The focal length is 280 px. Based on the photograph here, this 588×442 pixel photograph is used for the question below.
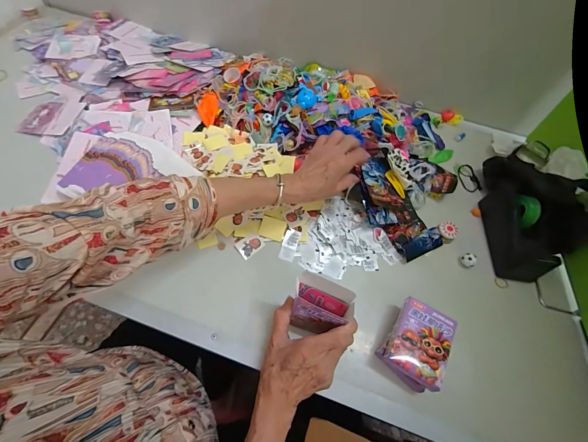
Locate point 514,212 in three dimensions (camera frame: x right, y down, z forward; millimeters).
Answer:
(360, -15, 457)

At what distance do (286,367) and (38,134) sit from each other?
618 mm

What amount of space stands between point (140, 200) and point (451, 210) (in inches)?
19.90

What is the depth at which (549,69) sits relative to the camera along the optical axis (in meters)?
0.603

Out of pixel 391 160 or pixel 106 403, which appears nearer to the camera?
pixel 106 403

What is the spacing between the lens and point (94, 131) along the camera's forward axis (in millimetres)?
509

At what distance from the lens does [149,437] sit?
0.286 metres

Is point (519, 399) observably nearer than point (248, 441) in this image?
No

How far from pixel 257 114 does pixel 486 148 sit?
0.496 meters

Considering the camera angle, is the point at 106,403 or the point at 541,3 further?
the point at 541,3

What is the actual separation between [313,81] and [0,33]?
0.792 meters

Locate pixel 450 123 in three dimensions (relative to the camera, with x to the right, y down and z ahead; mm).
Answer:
(355, -222, 631)

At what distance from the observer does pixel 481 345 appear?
0.419 m

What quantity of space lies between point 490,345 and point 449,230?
180 mm

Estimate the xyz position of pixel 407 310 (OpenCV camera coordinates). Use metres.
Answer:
(0.151, 0.120, 0.374)

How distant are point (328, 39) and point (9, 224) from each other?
628 millimetres

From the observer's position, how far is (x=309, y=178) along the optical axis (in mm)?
390

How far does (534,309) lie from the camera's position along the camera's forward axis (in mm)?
440

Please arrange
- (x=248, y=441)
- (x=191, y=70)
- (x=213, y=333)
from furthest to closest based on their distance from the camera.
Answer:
(x=191, y=70) → (x=213, y=333) → (x=248, y=441)

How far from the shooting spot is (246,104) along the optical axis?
55.6cm

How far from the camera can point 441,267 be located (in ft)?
1.508

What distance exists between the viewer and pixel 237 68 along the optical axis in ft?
1.909

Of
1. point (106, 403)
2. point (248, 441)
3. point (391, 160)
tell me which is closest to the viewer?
point (106, 403)
